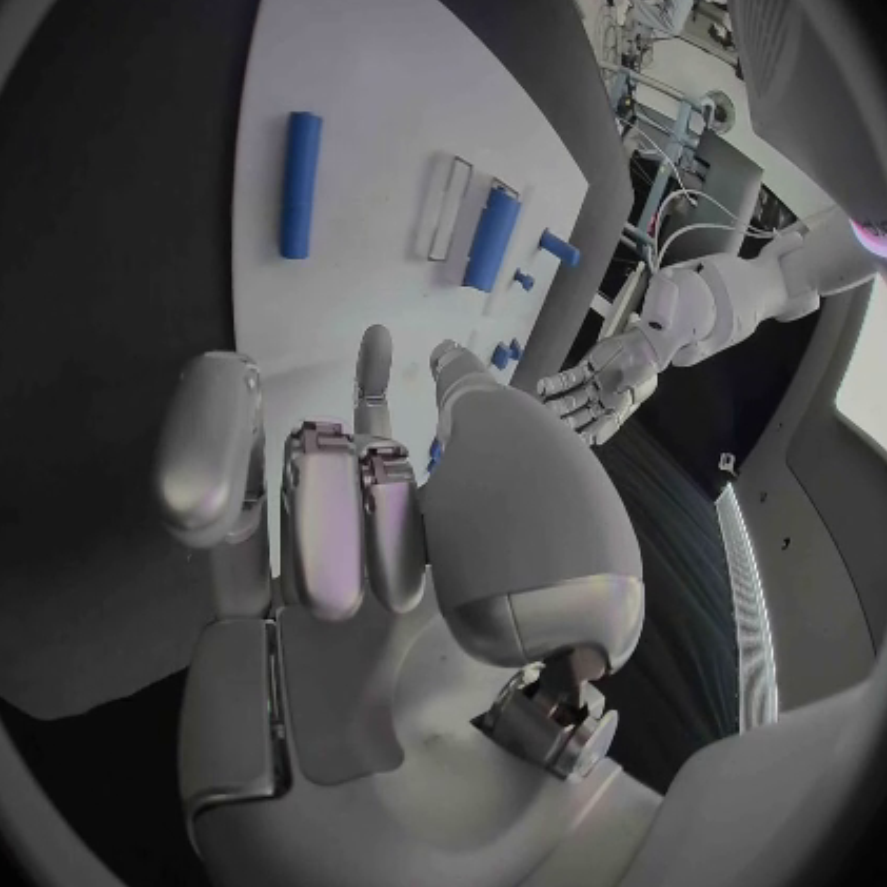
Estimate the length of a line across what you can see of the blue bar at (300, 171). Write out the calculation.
Real size: about 5.0 cm
Edge pixels: (293, 258), (305, 112)
Apparent size = sqrt((305 - 293)^2 + (258 - 112)^2) = 146 px
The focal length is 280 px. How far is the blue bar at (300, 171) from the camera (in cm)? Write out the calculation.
Depth = focal length * real size / apparent size = 280 * 5.0 / 146 = 9.6 cm
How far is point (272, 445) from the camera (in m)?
0.164
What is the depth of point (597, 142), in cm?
26.3
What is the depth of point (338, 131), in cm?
10.5
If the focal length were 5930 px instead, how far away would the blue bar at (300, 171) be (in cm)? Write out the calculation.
Depth = focal length * real size / apparent size = 5930 * 5.0 / 146 = 203.1 cm
